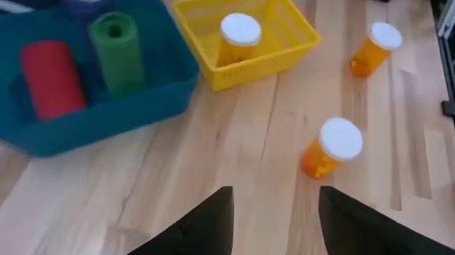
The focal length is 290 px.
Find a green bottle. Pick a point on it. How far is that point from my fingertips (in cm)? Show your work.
Where the fingertips would meet: pixel (280, 196), depth ≈ 11.0 cm
Green bottle: pixel (118, 52), depth ≈ 24.2 cm
Forward = object depth - fingertip depth = 24.2 - 11.0 = 13.2 cm
Right of the fingertips ≈ -12.2 cm
Down from the fingertips ≈ -9.6 cm
Total distance = √(forward² + right² + down²) = √(13.2² + (-12.2)² + (-9.6)²) = 20.4 cm
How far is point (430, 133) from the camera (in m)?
0.415
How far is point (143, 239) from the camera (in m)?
0.270
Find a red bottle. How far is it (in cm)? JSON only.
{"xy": [51, 77], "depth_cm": 28.0}
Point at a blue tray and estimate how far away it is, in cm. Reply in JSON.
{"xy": [17, 129], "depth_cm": 22.7}
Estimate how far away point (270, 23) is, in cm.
42.1
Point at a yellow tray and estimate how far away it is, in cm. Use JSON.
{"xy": [274, 17], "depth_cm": 41.0}
